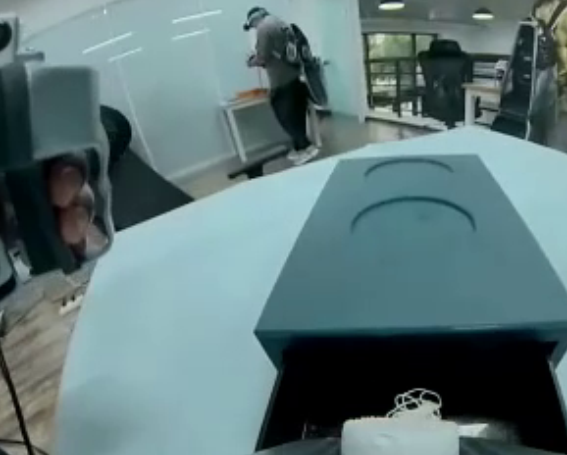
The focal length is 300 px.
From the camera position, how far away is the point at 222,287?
29.7 cm

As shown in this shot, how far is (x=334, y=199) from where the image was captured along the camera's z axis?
235 millimetres

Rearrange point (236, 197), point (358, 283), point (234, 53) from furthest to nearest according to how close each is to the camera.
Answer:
1. point (234, 53)
2. point (236, 197)
3. point (358, 283)

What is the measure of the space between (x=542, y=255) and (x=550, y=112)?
1.42 meters

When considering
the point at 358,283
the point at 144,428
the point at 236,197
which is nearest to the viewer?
the point at 358,283

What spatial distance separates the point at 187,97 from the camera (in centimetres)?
406.4

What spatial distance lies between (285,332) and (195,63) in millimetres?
4550

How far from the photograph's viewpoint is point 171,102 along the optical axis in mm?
4033

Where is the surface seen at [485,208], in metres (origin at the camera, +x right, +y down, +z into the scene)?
(0.135, -0.019, 0.173)

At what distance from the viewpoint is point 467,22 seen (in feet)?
16.90

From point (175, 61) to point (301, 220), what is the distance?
433.9cm

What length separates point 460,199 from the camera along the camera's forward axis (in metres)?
0.19

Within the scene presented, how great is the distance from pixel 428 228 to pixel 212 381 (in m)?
0.18

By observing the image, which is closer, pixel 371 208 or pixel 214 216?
pixel 371 208

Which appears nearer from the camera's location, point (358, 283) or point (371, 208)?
point (358, 283)

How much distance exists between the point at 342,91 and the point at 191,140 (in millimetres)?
2626

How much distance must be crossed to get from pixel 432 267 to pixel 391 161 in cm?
17.1

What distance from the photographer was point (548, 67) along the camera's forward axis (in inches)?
34.84

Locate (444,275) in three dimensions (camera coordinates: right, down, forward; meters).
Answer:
(0.078, 0.022, 0.130)

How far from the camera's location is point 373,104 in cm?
531.5

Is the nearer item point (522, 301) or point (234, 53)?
point (522, 301)

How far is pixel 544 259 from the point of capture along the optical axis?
116 millimetres

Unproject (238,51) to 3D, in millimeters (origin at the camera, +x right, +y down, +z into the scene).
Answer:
(-715, -2327, 4037)
